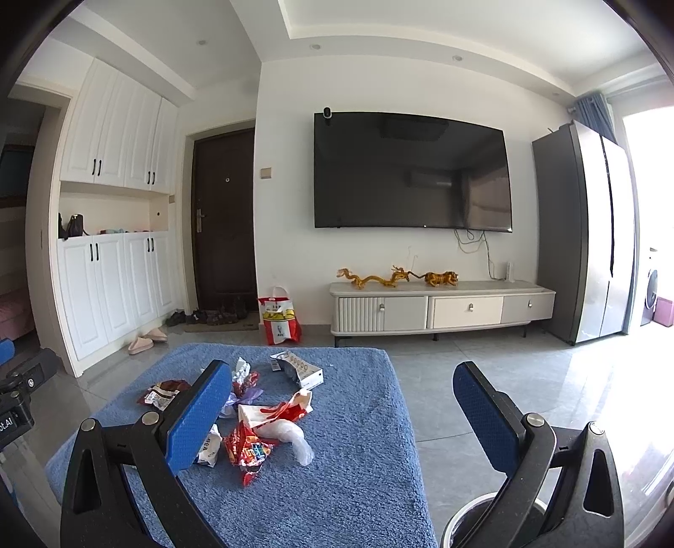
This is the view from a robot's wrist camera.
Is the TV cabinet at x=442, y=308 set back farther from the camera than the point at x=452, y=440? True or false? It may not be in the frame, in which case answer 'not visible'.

true

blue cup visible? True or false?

false

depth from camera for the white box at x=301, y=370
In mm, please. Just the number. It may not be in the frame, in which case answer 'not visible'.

495

